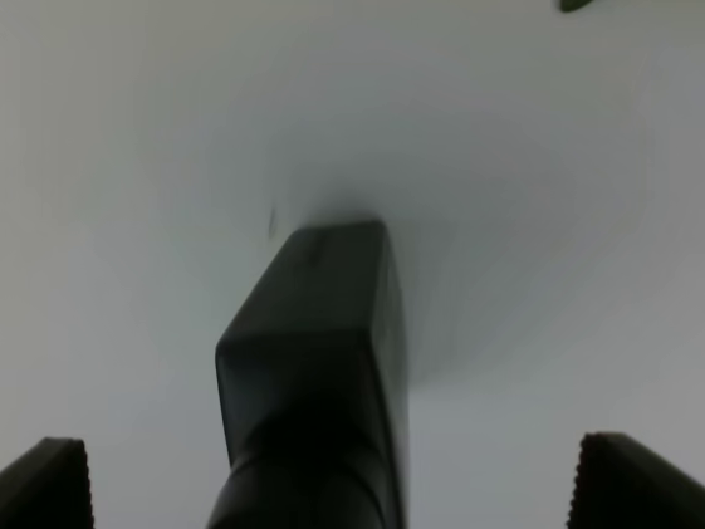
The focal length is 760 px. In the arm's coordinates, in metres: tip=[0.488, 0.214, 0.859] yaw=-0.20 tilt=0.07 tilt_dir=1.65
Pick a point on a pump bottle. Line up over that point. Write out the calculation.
Pump bottle: at (316, 370)
Going straight down, the gripper lands at: (337, 389)
Error right in the picture: about -0.005 m
Error up in the picture: about 0.004 m
Picture right, in the arm's axes = (cos(yaw), sin(yaw)) = (cos(-0.20), sin(-0.20)) = (0.980, -0.199)
Picture up, in the arm's axes = (-sin(yaw), cos(yaw)) = (0.199, 0.980)
Move = error right * picture right + error up * picture up = -0.005 * (0.980, -0.199) + 0.004 * (0.199, 0.980) = (-0.004, 0.005) m
New position = tip + move = (0.488, 0.214) + (-0.004, 0.005) = (0.484, 0.219) m
Distance to move = sqrt((-0.004)^2 + 0.005^2) = 0.006 m
Lined up to begin with (within 0.02 m)? 0.006 < 0.02, so yes
